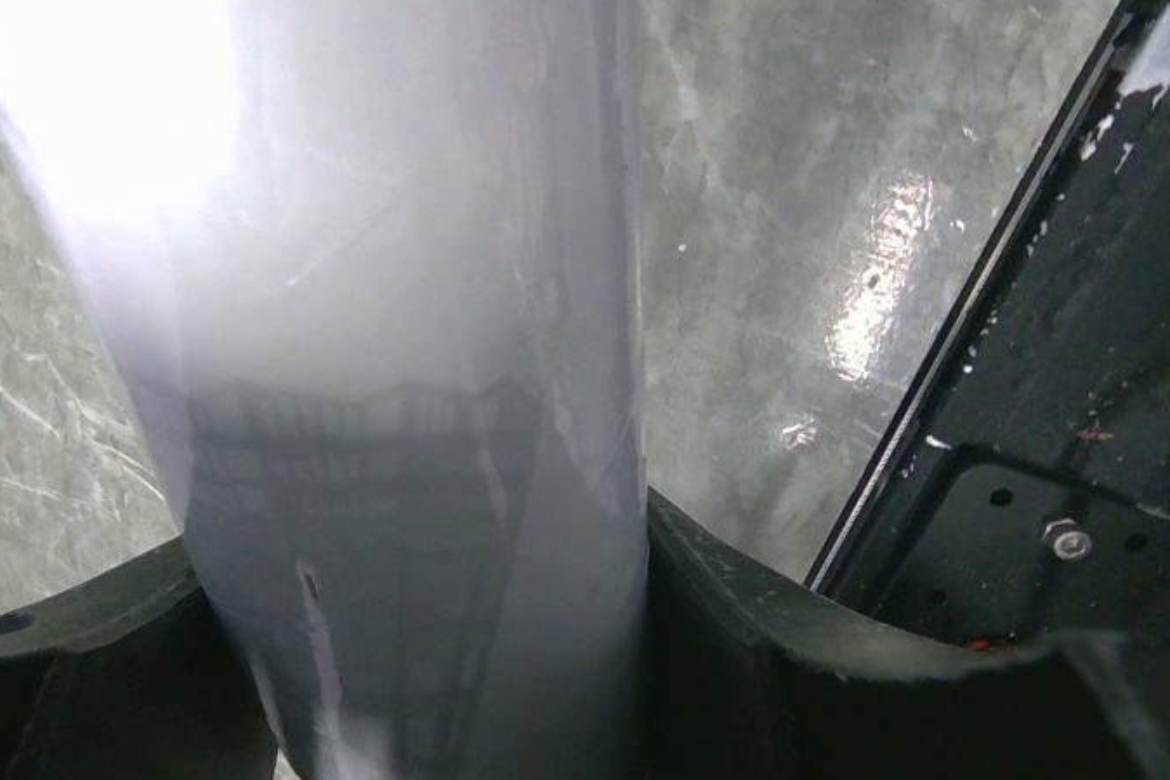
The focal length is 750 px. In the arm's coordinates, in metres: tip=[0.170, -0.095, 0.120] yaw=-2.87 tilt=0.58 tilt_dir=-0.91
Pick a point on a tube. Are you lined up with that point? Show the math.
Tube: at (327, 155)
Going straight down, the gripper lands at: (470, 490)
Gap right in the image ≈ 0.012 m, ignoring height (the point only appears left of the landing spot because of the viewpoint)
Gap up in the image ≈ 0.066 m
Image right, in the arm's axes = (cos(yaw), sin(yaw)) = (cos(-2.87), sin(-2.87)) = (-0.963, -0.268)
Image up, in the arm's axes = (-sin(yaw), cos(yaw)) = (0.268, -0.963)
Move = gap right × image right + gap up × image up = 0.012 × (-0.963, -0.268) + 0.066 × (0.268, -0.963) = (0.006, -0.067) m
New position = tip + move = (0.170, -0.095) + (0.006, -0.067) = (0.176, -0.162) m
Distance to move = √(0.006² + (-0.067)²) = 0.067 m
Lined up (within 0.02 m)? 0.067 ≥ 0.02, so no
